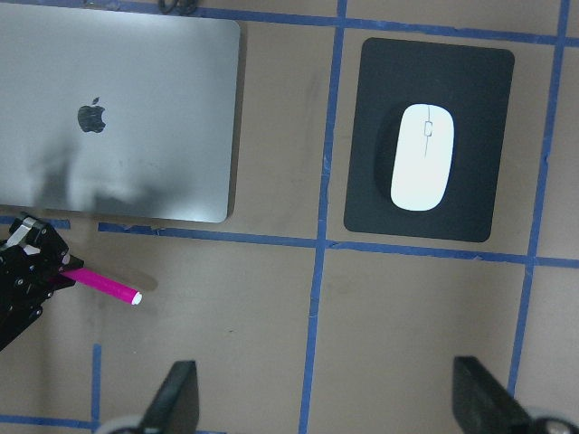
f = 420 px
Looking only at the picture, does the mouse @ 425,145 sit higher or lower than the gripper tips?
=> Higher
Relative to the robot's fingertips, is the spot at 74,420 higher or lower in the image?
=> Lower
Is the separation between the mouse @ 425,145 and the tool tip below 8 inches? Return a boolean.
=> False
